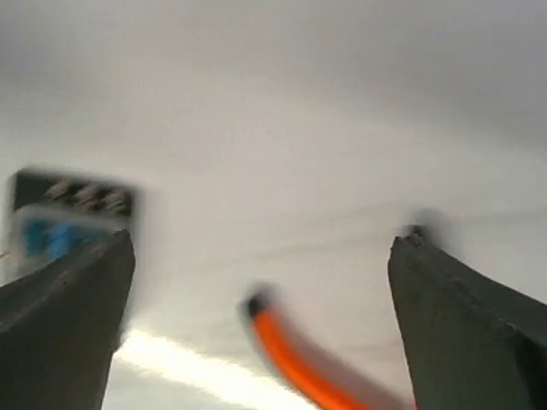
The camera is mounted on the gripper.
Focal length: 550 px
Estimate the distance between the camera and the spot at [256, 267].

About 10.6 inches.

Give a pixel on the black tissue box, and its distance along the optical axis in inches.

No black tissue box in view.

The spot at [260, 241] is how far from the camera?

About 10.5 inches.

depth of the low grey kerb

Not in view.

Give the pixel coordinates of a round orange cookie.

Round orange cookie not visible.

distance camera the fuse box

About 11.3 inches.

